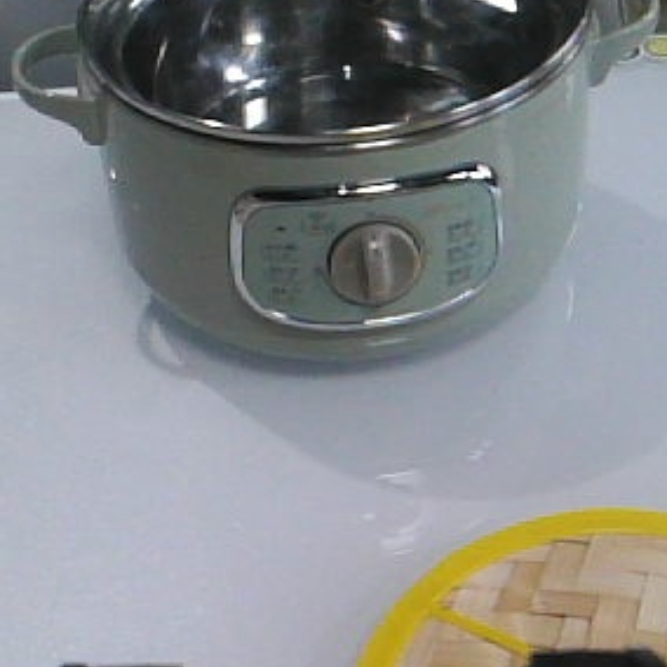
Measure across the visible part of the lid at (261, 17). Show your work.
Real span ≈ 23.3 cm
Edge pixels: (81, 17), (588, 17)
Span in the image = 588 − 81 = 507 px
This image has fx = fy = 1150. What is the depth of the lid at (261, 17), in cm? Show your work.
Depth = focal length × real span / span in the image = 1150 × 23.3 / 507 = 52.9 cm
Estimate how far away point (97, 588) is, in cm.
49.8
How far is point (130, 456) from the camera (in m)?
0.55
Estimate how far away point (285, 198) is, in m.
0.48
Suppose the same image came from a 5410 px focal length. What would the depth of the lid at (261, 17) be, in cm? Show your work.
Depth = focal length × real span / span in the image = 5410 × 23.3 / 507 = 248.6 cm
